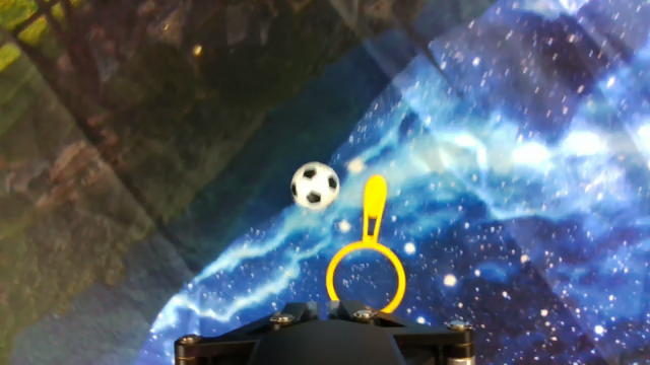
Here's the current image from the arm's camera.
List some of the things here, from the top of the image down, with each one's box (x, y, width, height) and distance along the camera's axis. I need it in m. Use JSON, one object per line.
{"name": "small soccer ball", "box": [290, 162, 49, 48], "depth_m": 0.324}
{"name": "yellow magnifying glass", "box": [326, 175, 80, 138], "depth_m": 0.353}

